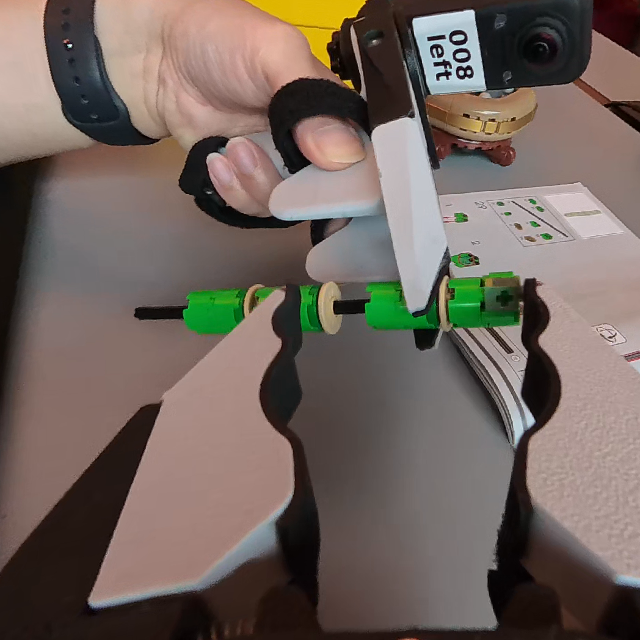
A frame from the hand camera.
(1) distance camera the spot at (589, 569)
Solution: 5.7 centimeters
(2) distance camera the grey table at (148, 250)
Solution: 29.0 centimeters
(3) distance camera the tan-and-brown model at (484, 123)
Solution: 33.3 centimeters
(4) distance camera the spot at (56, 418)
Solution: 21.6 centimeters
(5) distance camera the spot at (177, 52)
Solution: 22.0 centimeters
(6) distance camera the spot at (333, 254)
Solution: 20.9 centimeters
